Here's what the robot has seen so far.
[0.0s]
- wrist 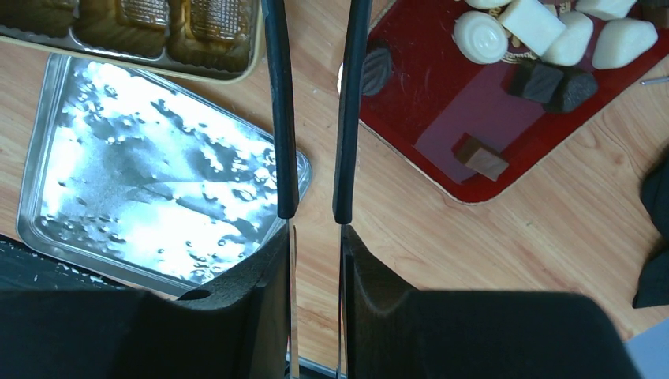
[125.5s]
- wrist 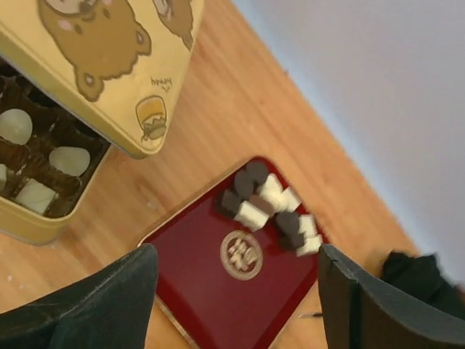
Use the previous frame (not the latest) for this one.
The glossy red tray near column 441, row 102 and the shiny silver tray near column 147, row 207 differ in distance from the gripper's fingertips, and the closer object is the glossy red tray.
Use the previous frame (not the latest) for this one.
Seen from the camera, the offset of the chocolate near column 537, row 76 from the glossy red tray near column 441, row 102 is 0.058 m right, 0.012 m up and 0.022 m back.
